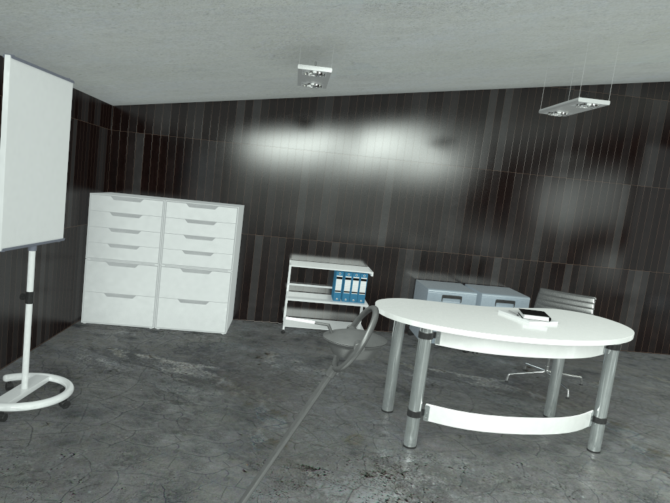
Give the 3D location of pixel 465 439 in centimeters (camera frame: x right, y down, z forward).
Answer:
(79, 114, 351)

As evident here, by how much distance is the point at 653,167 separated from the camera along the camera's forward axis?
5984mm

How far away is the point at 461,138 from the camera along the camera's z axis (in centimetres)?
582

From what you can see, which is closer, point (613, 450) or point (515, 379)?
point (613, 450)

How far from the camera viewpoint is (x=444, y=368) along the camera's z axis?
16.2 feet

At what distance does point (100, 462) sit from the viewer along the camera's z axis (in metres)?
2.80

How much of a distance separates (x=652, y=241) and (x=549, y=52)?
2.93 m

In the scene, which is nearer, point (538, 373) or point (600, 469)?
point (600, 469)

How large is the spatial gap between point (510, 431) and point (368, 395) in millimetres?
1140

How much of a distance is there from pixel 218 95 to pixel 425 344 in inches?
127

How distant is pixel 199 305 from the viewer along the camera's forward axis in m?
5.24

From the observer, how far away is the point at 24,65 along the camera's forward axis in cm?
294

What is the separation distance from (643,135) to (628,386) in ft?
8.63

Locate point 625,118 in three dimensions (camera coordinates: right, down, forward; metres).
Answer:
(2.96, -1.35, 5.91)

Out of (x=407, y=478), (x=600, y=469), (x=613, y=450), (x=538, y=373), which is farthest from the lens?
(x=538, y=373)

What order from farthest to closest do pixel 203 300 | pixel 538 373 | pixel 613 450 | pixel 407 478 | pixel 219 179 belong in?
1. pixel 219 179
2. pixel 203 300
3. pixel 538 373
4. pixel 613 450
5. pixel 407 478

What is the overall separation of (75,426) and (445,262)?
3.87 m

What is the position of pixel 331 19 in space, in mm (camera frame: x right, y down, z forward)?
(-19, -1228, 3080)

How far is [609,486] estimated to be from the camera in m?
3.09

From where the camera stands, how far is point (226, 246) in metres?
5.18

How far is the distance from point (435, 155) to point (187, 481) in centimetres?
407

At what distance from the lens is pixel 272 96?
5518 millimetres

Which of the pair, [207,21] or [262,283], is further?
[262,283]
